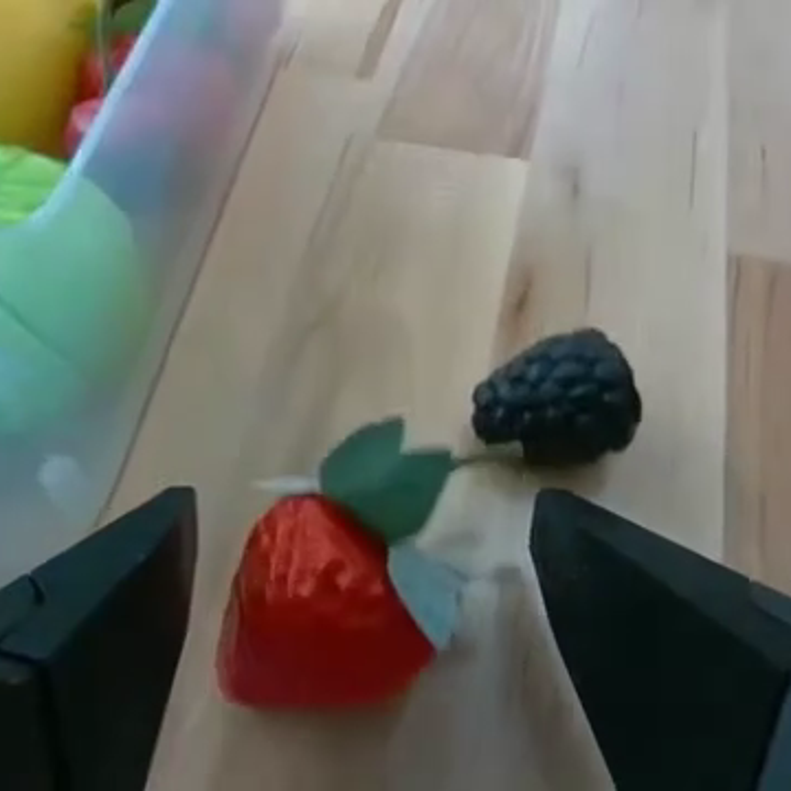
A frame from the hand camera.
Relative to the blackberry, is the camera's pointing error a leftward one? Yes
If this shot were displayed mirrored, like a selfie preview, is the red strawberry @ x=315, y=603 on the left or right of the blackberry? Right
